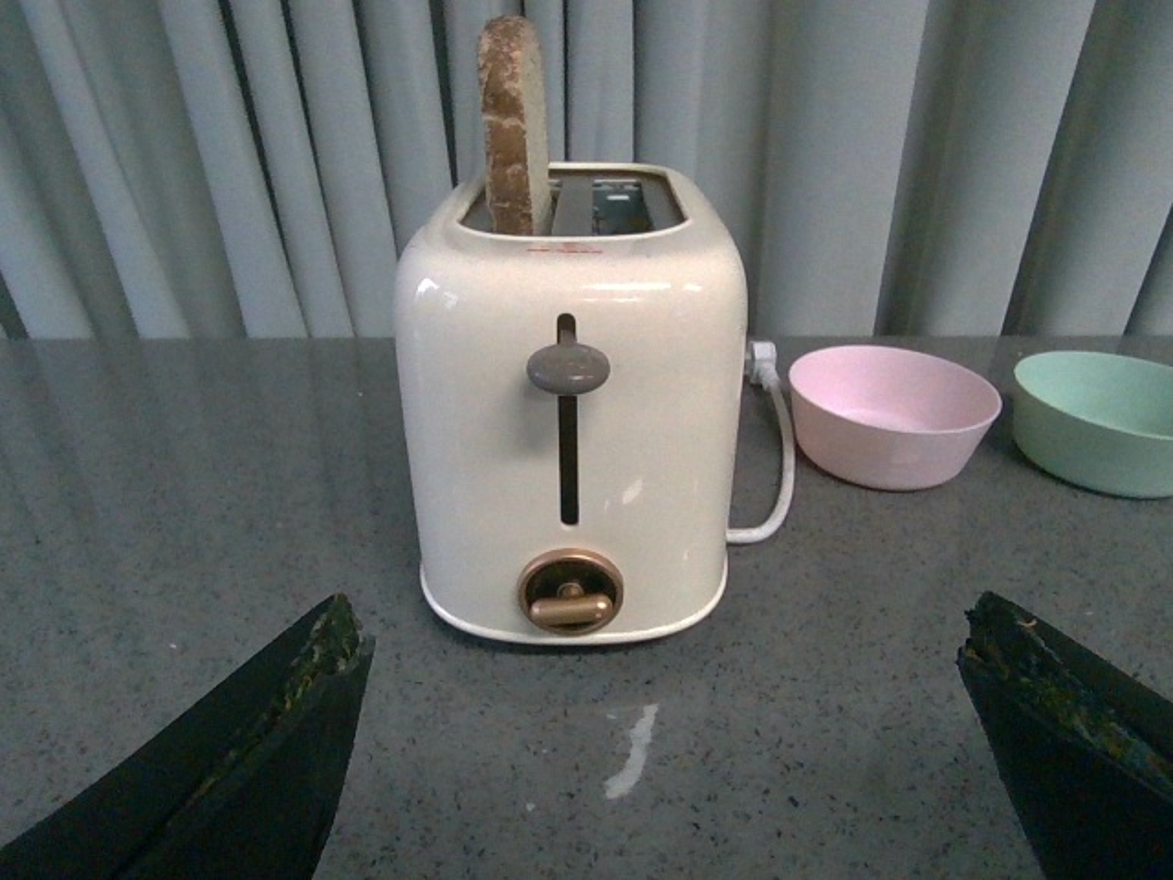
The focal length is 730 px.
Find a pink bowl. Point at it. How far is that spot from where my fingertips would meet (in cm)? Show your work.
Where the fingertips would meet: at (650, 605), depth ≈ 10.2 cm
Pink bowl: at (919, 439), depth ≈ 38.1 cm
Forward = object depth - fingertip depth = 38.1 - 10.2 = 27.9 cm
Right of the fingertips ≈ 16.5 cm
Down from the fingertips ≈ -2.7 cm
Straight-line distance = √(forward² + right² + down²) = √(27.9² + 16.5² + (-2.7)²) = 32.5 cm
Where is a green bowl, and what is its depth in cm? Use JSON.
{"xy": [1073, 440], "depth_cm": 40.1}
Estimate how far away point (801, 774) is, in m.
0.254
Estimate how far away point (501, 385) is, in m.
0.234
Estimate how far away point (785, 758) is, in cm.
25.9
